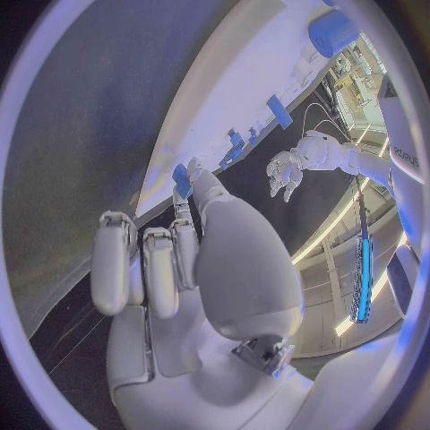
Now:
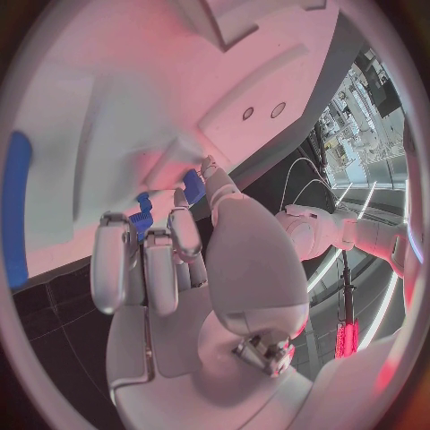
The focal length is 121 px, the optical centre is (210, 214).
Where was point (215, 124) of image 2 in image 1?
[285, 96]
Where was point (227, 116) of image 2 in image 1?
[289, 93]
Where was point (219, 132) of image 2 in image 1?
[285, 98]
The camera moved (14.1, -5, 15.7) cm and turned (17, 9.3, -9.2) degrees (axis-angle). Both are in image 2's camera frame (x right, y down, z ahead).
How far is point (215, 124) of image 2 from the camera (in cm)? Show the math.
Match in image 1: (285, 96)
Lens distortion: too large to triangulate
Estimated depth ≈ 8.8 cm
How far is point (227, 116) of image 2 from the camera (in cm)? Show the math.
Match in image 1: (289, 93)
Lens distortion: too large to triangulate
Estimated depth ≈ 8.6 cm
